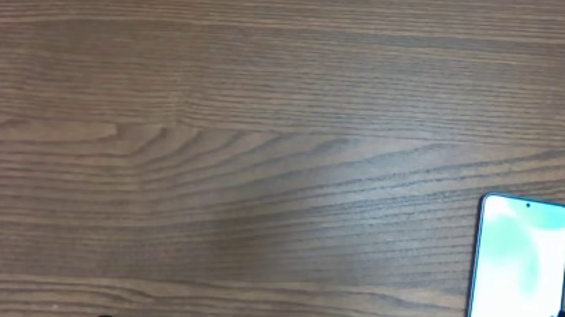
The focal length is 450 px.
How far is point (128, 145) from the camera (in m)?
0.357
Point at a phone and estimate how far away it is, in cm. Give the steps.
Location: (524, 227)
Edge pixels: (471, 291), (562, 303)
Size in the image = √((562 - 471)² + (303 - 291)²) = 92 px
Real size ≈ 7.5 cm
Distance from the camera = focal length × real size / size in the image = 450 × 7.5 / 92 = 36.7 cm
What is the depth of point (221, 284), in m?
0.350
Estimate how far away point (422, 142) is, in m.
0.371
